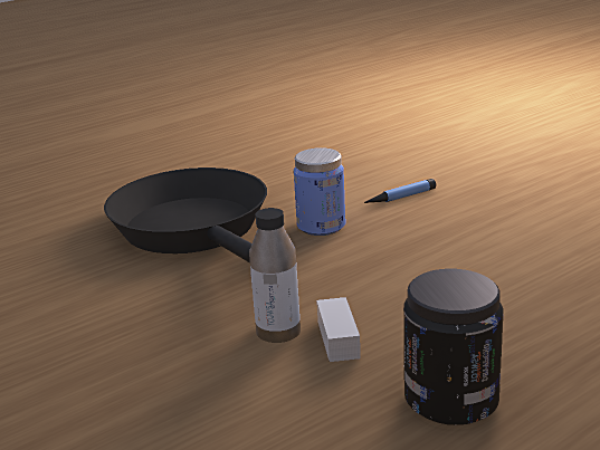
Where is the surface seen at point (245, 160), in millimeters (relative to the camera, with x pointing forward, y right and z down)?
(1465, -97, -115)

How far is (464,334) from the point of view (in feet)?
2.40

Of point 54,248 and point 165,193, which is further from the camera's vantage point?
point 165,193

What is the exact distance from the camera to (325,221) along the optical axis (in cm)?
115.1

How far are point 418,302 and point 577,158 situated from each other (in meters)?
0.74

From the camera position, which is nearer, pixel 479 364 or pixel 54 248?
pixel 479 364

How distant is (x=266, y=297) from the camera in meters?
0.90

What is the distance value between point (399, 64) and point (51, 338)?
1298 mm

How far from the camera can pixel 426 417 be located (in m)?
0.78

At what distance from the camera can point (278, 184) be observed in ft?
4.43

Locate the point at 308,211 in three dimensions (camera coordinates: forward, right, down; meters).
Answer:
(1.148, 0.012, -0.019)

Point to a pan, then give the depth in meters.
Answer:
[188,209], 1.268 meters

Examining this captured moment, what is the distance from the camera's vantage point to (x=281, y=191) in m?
1.32

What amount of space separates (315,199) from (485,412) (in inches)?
17.37

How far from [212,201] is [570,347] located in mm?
603

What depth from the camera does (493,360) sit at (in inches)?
29.88

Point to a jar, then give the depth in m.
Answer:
(453, 346), 0.739 m

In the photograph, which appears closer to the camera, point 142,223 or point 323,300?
point 323,300

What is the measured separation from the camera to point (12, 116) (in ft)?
5.96

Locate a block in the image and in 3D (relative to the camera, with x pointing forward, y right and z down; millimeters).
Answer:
(339,329), at (886, 41, 111)
